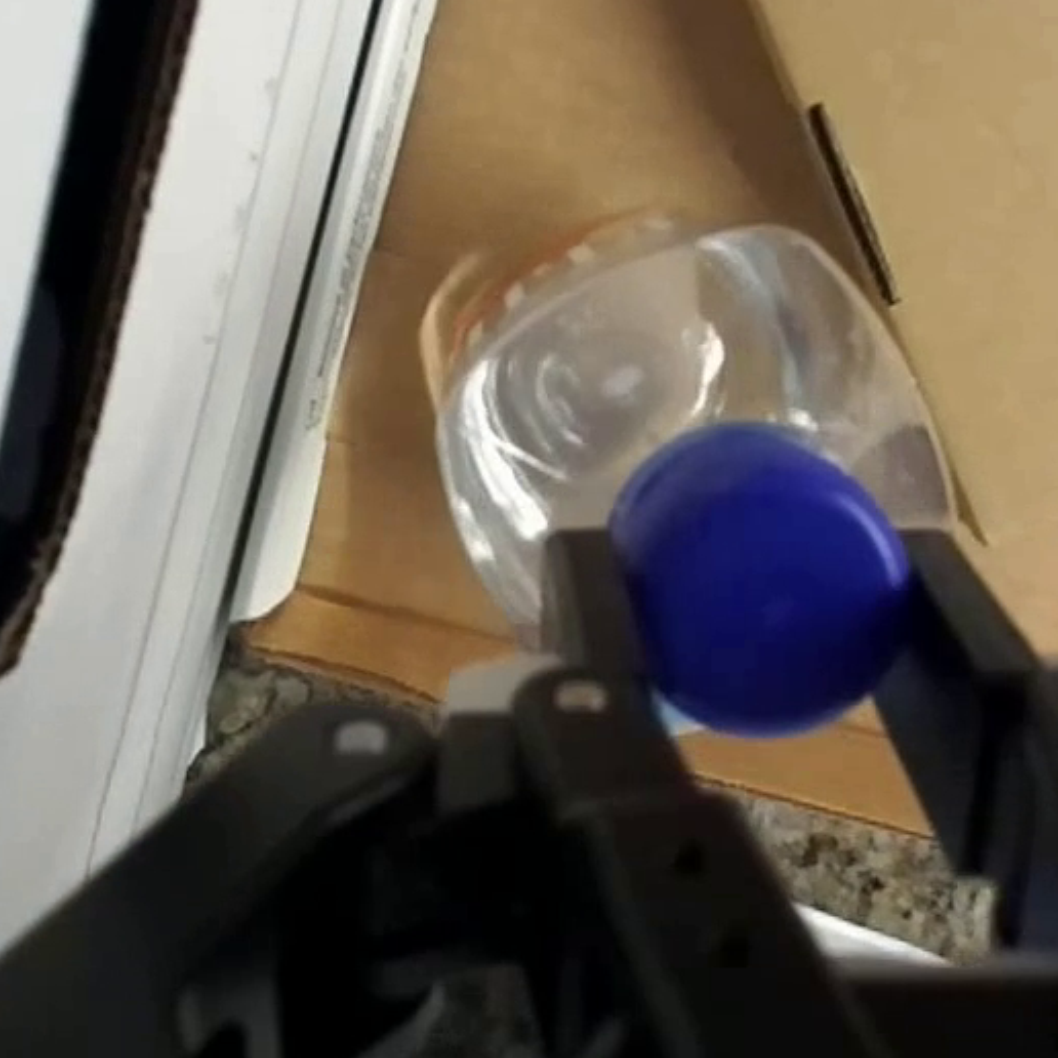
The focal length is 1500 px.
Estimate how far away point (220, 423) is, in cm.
25.5
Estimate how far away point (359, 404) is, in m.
0.351
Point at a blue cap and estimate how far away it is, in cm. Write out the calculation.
Position in the image: (751, 536)
Opposite edges: (726, 425), (807, 728)
Apparent span = √((807 - 726)² + (728 - 425)²) = 314 px
Actual span ≈ 3.2 cm
Distance = focal length · actual span / apparent span = 1500 · 3.2 / 314 = 15.3 cm
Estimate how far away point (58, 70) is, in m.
0.123
